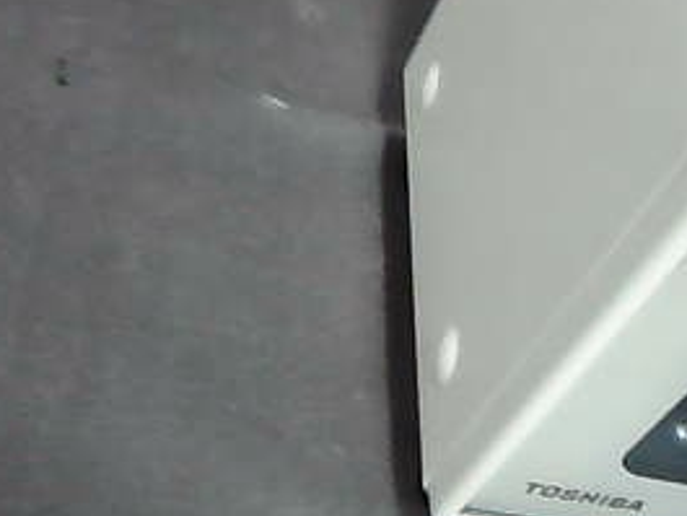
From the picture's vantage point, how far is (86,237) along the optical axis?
418mm

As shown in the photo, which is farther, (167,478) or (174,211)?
(174,211)

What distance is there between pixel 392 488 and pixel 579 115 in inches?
5.80

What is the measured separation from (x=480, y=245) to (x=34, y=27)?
0.688 ft

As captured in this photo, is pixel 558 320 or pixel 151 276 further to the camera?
pixel 151 276

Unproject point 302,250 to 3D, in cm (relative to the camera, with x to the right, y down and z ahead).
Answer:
(-1.5, -0.3, 44.7)

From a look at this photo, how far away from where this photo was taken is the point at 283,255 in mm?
442

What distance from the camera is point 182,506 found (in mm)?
361

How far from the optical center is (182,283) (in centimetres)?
41.8

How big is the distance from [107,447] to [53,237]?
0.270ft

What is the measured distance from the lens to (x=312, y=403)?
403 millimetres

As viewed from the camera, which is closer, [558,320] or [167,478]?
[558,320]

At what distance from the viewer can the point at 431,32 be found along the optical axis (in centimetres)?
45.6

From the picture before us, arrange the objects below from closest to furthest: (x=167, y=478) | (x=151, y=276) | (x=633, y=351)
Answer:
(x=633, y=351) < (x=167, y=478) < (x=151, y=276)

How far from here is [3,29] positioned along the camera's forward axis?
0.469 m

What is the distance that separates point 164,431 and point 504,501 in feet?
0.357

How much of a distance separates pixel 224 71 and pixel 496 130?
0.165m

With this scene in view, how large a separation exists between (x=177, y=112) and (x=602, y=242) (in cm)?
23.4

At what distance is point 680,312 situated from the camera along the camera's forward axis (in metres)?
0.273

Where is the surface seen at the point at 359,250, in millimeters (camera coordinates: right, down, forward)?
(6, -3, 457)

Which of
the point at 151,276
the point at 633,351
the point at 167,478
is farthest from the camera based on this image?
the point at 151,276

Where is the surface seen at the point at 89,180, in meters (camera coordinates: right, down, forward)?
(-0.087, -0.026, 0.436)

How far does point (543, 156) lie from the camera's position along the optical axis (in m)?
0.327
